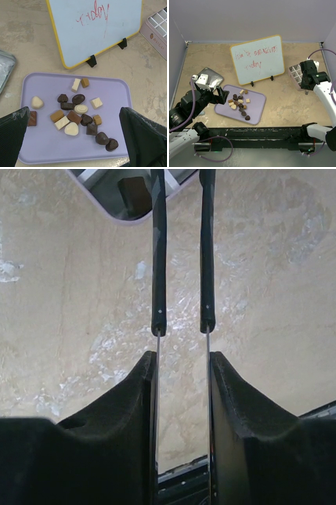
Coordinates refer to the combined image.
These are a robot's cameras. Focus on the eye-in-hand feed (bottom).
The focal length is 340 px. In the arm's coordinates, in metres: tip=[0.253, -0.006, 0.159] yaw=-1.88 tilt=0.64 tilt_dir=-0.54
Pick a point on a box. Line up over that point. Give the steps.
Box: at (100, 176)
Going straight down, the gripper lands at: (156, 293)
Offset right in the image ≈ -0.039 m
Offset up in the image ≈ 0.088 m
Image right, in the arm's axes = (cos(yaw), sin(yaw)) = (cos(-1.88), sin(-1.88)) = (-0.304, -0.953)
Image up, in the arm's axes = (-sin(yaw), cos(yaw)) = (0.953, -0.304)
Move = offset right × image right + offset up × image up = -0.039 × (-0.304, -0.953) + 0.088 × (0.953, -0.304) = (0.096, 0.010) m
Goal = tip + move = (0.253, -0.006) + (0.096, 0.010) = (0.349, 0.004) m
Length of the move = √(0.096² + 0.010²) = 0.097 m
Lined up before moving (within 0.02 m)? 0.097 ≥ 0.02, so no
